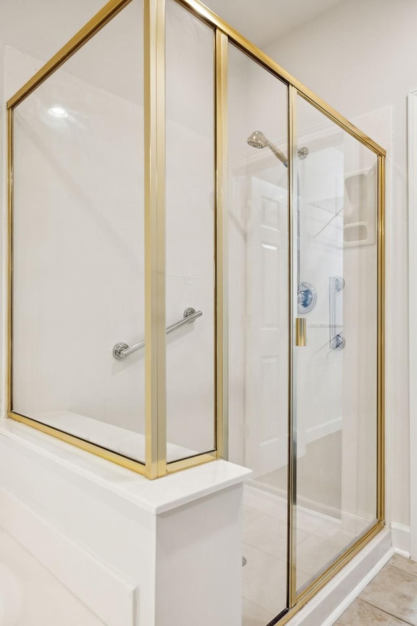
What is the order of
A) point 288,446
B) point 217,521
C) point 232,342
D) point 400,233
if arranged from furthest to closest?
point 400,233 > point 288,446 > point 232,342 > point 217,521

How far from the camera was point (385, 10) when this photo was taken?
2.06 m

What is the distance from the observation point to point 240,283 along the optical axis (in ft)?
4.25

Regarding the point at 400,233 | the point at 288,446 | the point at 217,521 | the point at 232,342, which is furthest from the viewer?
the point at 400,233

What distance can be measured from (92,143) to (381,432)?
5.82 feet

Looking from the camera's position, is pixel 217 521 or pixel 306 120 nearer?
pixel 217 521

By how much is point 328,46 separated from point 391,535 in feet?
8.37

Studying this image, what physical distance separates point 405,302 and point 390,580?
1.21 m

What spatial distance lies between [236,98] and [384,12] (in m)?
1.49

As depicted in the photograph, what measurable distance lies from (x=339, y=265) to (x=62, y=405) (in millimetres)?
1236

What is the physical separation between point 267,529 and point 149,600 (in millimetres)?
646

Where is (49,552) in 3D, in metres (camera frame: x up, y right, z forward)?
(-0.63, -0.42, 1.08)

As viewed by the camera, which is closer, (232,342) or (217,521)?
(217,521)

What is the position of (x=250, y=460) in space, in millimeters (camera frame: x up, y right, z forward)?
(-497, 142, 1391)

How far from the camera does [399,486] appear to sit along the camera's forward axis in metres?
1.96

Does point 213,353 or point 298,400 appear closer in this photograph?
point 213,353

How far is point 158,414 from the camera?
92cm

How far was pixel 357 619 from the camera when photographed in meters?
1.50

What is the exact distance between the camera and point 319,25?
2.31 m

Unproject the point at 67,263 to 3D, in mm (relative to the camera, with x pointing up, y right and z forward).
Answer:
(162, -459, 1338)

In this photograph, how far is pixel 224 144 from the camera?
1110mm

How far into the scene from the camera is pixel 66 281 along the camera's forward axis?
4.36ft

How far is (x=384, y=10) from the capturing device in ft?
6.77
